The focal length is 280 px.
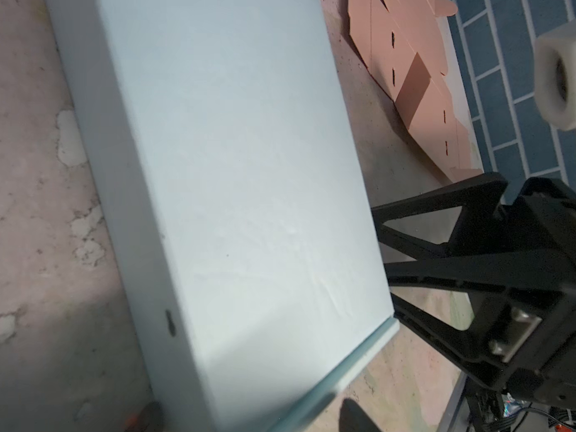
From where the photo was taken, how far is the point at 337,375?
3.89 inches

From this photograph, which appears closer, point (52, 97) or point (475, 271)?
point (52, 97)

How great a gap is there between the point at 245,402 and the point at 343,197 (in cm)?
8.7

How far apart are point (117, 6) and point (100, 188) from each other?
0.048 m

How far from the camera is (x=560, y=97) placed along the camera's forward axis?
0.130 metres

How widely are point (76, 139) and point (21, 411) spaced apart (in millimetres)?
80

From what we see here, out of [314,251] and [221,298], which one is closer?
[221,298]

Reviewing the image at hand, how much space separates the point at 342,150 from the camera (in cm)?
13.7

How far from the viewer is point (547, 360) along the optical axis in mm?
128

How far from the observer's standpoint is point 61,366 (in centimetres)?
7.1

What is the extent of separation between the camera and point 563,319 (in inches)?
4.60

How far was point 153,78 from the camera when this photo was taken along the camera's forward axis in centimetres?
7.6

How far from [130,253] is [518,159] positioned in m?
0.703

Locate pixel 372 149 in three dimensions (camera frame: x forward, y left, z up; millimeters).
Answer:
(254, -68, 50)

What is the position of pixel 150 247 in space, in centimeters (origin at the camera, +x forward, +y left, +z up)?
(7.1, 3.8, -0.8)

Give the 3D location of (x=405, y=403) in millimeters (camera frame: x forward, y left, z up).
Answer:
(212, -88, -134)

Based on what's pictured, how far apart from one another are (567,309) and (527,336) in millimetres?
18

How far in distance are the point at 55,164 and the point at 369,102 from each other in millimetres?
245

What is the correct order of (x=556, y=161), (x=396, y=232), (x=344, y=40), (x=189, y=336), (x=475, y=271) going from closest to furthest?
(x=189, y=336) → (x=475, y=271) → (x=396, y=232) → (x=344, y=40) → (x=556, y=161)

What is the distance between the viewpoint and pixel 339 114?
0.464 feet

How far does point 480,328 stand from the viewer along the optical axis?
5.59 inches

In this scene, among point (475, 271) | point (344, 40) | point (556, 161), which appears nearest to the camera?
point (475, 271)

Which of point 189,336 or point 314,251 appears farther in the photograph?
point 314,251
